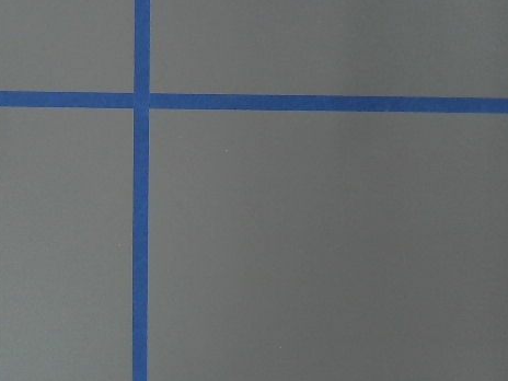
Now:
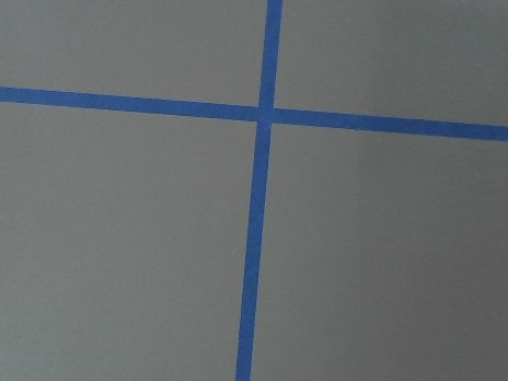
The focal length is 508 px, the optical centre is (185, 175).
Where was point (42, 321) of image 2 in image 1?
out of view
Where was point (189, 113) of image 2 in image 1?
[63, 104]
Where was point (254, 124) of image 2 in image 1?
[131, 110]
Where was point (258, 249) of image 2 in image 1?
[145, 238]
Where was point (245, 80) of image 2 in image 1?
[118, 66]
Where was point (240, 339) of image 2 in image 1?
[134, 331]
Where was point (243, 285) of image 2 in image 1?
[132, 276]
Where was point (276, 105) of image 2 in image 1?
[152, 90]
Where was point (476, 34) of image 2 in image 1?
[349, 4]
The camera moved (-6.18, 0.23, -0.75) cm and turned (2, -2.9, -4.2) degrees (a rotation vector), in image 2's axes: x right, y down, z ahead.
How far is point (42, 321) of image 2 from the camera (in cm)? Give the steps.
Same point in image 1: out of view, so can't triangulate
Depth by eye ≈ 34.5 cm
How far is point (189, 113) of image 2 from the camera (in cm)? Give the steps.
Same point in image 1: (63, 104)
Lens distortion: small
Corrected for the turn = (63, 104) rotated by (-2, 2.9, 4.2) degrees = (95, 115)
Shift in x = 95 − 189 = -94 px
Pixels from centre = 95 − 185 = -90 px
Depth = (focal length × move right − pixels from centre × move ahead) ÷ shift = (508 × (-6.18) − (-90) × (-0.75)) ÷ (-94) = (-3139.44 − 67.5) ÷ (-94) = -3206.94 ÷ (-94) = 34.1 cm
